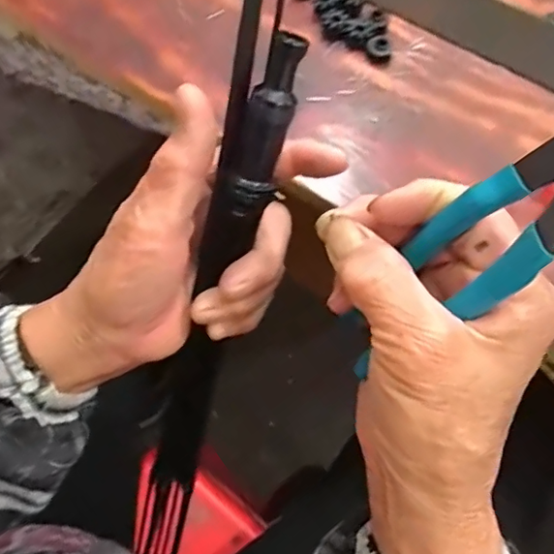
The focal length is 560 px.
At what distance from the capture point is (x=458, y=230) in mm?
208

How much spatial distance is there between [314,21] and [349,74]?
0.056 meters

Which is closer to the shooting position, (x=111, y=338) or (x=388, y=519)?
(x=388, y=519)

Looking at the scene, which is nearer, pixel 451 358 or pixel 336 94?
pixel 451 358

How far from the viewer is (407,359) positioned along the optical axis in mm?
184

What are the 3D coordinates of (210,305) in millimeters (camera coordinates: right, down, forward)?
(-31, 13, 258)

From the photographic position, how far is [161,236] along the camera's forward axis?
0.724 ft

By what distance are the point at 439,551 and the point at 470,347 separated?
77 mm

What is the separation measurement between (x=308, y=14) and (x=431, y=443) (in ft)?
1.120

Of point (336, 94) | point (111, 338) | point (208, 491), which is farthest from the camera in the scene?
point (208, 491)

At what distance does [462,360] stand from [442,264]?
5.0 centimetres

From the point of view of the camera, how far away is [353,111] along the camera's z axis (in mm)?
382

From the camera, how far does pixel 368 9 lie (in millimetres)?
412

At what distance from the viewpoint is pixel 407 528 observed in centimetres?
21.0

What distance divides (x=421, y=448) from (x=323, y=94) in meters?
0.268

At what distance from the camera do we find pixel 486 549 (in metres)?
0.204

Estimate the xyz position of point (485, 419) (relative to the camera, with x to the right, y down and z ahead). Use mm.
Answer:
(70, 48, 190)

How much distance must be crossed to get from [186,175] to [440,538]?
0.536ft

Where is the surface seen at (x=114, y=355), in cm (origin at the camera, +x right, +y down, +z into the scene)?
(-7.5, 3.6, 25.6)

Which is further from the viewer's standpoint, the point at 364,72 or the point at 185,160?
the point at 364,72

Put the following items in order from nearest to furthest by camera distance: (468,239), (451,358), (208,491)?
(451,358) < (468,239) < (208,491)

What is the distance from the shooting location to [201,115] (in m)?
0.209

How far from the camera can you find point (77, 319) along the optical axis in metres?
0.244
